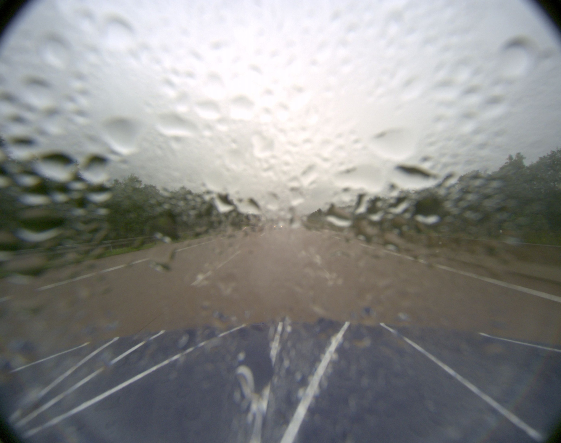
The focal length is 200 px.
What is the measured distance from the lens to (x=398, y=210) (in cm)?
7892

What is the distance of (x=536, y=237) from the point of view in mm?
5183

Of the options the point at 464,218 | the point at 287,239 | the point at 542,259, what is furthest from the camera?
the point at 464,218

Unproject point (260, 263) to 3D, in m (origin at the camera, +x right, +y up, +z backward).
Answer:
(-0.85, -1.60, -7.94)

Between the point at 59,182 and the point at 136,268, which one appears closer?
the point at 136,268

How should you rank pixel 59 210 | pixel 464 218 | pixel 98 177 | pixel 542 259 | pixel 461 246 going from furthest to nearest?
pixel 464 218, pixel 98 177, pixel 59 210, pixel 461 246, pixel 542 259

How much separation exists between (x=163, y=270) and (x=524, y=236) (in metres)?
11.2

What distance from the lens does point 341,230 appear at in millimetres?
20129

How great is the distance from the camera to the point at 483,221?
51.5m

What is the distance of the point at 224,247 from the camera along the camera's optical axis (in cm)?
1331

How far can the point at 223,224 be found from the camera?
76.0m

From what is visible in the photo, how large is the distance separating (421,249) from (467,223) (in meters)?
63.4

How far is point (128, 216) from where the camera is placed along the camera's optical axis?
111ft

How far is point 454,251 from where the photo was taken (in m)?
6.90

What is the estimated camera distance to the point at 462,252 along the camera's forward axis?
6.62 metres

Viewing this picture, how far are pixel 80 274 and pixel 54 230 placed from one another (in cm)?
2547

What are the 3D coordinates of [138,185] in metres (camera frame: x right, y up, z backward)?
(-24.31, 6.56, -33.41)

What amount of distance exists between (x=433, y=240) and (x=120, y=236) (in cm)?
3679

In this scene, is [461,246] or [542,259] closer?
[542,259]

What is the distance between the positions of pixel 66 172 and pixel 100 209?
8.17 m

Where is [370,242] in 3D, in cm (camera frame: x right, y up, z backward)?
(591, -126, -1313)

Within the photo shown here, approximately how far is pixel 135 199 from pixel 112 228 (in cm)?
759
